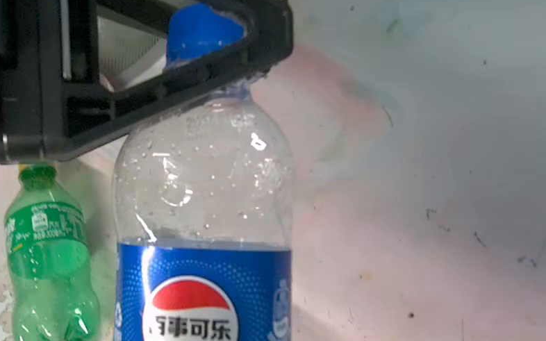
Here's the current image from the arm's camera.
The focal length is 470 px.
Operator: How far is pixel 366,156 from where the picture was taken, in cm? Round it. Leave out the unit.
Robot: 36
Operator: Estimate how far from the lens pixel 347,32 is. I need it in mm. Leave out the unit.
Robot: 405
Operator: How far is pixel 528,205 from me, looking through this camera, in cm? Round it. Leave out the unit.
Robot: 33
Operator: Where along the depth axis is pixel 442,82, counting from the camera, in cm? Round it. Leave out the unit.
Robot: 37
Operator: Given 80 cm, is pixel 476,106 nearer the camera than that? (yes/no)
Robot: Yes
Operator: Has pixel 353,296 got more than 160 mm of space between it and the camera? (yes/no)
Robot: Yes
